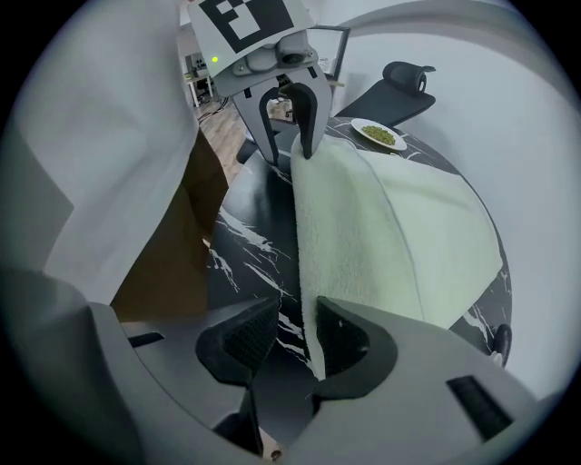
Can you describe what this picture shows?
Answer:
A wrist camera view shows two robot grippers at a pale green cloth on a dark marble-patterned table, with a plate of small green items and a black office chair beyond it.
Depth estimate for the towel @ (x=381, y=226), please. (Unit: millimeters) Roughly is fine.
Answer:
131 mm
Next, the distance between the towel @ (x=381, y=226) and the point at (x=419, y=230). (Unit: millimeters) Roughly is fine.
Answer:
61 mm
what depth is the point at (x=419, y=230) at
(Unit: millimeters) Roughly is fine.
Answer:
133 mm
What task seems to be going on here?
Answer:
The robot seems to be folding or spreading out a cloth on the table.
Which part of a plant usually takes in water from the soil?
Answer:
The roots
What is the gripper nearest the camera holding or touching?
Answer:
The edge of a pale green cloth
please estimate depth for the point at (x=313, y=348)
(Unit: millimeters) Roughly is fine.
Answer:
96 mm
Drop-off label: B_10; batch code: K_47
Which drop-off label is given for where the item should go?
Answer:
The drop-off label given is B_10.
